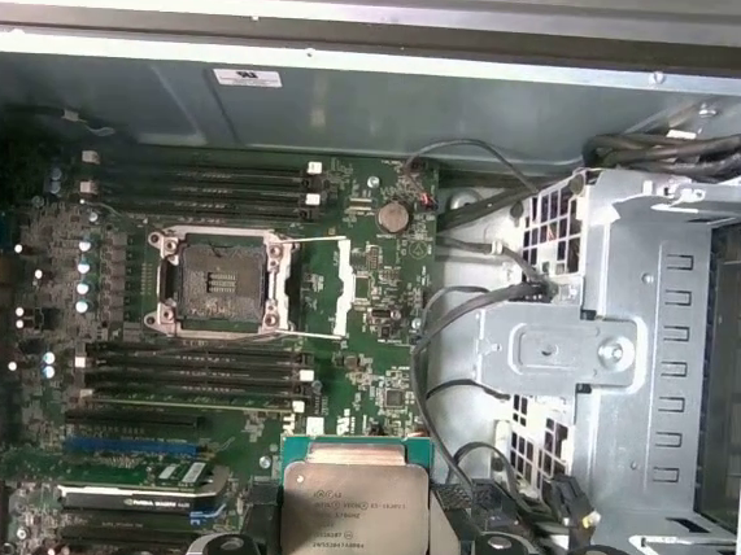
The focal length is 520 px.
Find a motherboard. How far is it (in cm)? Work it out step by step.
Pixel: (214, 305)
Opposite edges: (4, 367), (408, 392)
Apparent size = sqrt((408 - 4)**2 + (392 - 367)**2) = 405 px
True size ~ 27.4 cm
Distance = focal length * true size / apparent size = 520 * 27.4 / 405 = 35.2 cm
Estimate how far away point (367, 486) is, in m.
0.148
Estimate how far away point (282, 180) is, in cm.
35.1
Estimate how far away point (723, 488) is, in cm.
27.3
